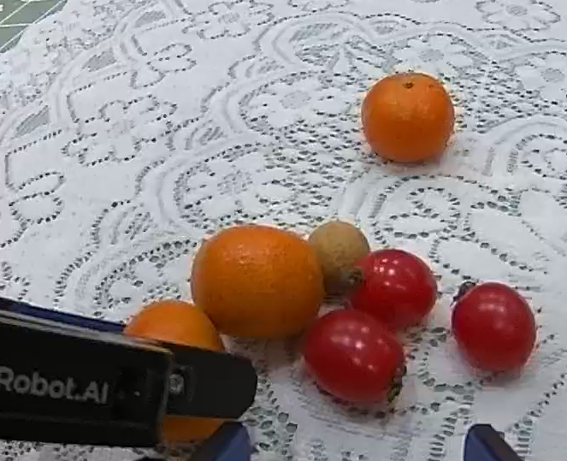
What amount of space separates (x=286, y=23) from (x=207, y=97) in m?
0.100

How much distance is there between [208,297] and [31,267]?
117mm

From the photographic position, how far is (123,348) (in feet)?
0.388

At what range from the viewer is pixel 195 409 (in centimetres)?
16.8

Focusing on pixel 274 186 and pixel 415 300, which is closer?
pixel 415 300

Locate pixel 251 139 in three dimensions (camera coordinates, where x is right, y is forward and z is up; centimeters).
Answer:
(-1.7, 32.9, 4.7)

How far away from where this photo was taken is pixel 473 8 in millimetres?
421

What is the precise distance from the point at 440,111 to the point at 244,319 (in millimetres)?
137

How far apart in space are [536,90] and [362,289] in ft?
0.646

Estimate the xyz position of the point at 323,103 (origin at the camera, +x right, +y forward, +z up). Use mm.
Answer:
(21, 348, 70)

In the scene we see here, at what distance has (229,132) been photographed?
33.7cm

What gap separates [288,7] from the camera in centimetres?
44.9

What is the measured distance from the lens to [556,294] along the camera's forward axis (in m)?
0.231

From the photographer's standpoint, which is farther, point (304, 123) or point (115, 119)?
point (115, 119)

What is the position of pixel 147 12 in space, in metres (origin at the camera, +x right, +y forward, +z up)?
(-0.109, 0.479, 0.172)

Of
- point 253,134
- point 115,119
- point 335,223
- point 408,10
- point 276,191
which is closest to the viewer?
point 335,223

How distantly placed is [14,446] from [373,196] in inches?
7.29

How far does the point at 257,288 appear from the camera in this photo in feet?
0.682

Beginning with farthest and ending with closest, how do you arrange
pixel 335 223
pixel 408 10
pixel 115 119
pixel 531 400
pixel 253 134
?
1. pixel 408 10
2. pixel 115 119
3. pixel 253 134
4. pixel 335 223
5. pixel 531 400

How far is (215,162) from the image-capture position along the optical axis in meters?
0.320

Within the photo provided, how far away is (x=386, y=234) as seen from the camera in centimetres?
26.9

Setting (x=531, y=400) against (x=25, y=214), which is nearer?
(x=531, y=400)

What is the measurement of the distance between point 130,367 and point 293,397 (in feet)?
0.356
